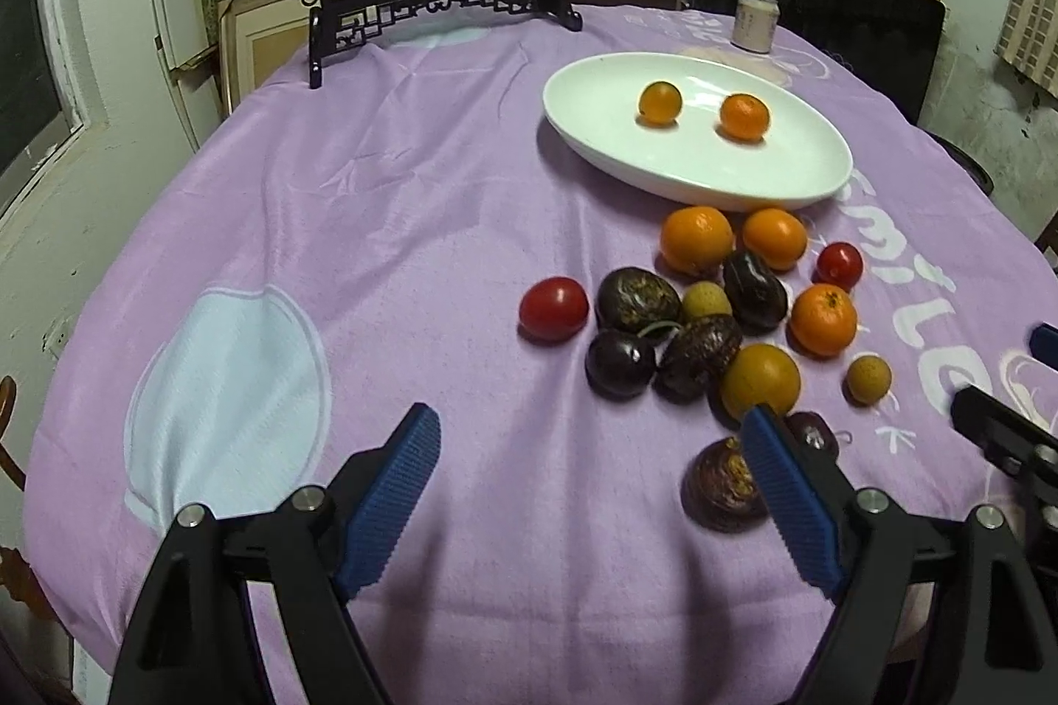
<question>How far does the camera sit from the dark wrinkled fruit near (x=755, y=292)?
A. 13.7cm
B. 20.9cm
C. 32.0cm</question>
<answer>B.</answer>
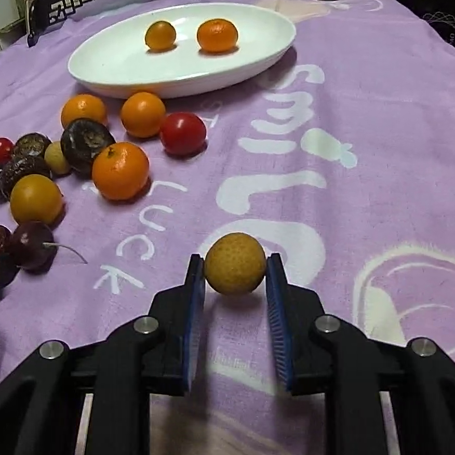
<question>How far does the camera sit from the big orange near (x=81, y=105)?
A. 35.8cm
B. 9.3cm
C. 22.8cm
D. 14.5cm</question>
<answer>C.</answer>
